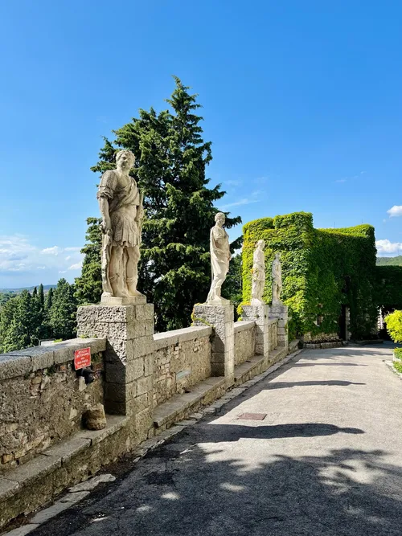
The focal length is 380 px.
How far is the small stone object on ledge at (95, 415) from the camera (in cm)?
431.2
